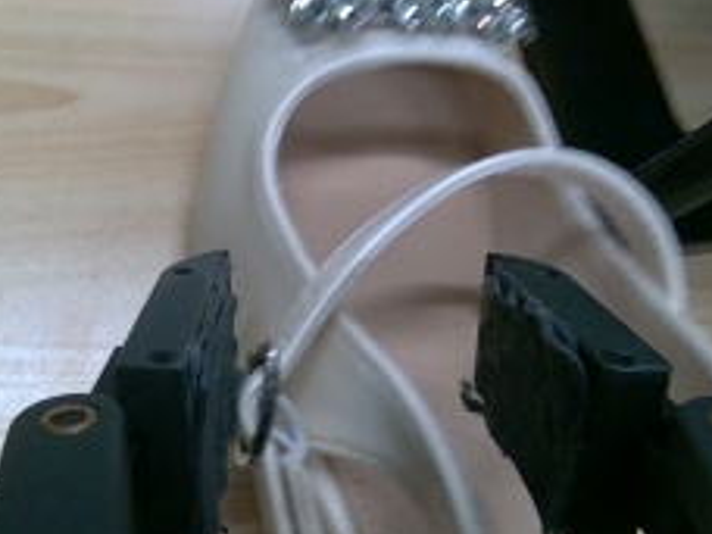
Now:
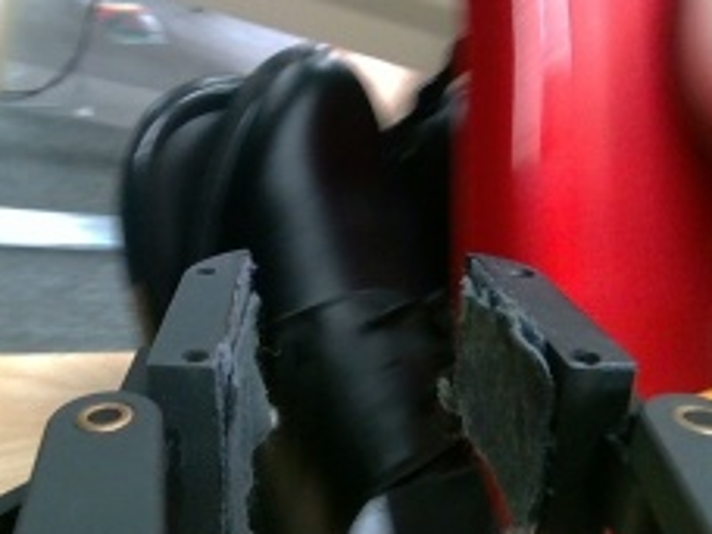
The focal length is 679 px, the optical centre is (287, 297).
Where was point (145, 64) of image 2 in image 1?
out of view
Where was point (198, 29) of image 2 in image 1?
out of view
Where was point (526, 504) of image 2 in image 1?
on the gripper
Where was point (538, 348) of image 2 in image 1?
on the gripper
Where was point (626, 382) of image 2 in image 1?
on the gripper
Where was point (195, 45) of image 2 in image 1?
out of view
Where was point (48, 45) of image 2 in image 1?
out of view
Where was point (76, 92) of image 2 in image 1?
out of view
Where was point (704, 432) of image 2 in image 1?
on the gripper
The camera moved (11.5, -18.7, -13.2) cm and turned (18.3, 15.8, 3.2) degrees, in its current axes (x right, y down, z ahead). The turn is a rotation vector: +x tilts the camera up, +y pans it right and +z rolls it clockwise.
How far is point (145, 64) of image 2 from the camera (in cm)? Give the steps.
Same point in image 1: out of view, so can't triangulate
Estimated depth ≈ 184.1 cm
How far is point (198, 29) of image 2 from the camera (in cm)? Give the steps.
Same point in image 1: out of view, so can't triangulate
Estimated depth ≈ 207.1 cm
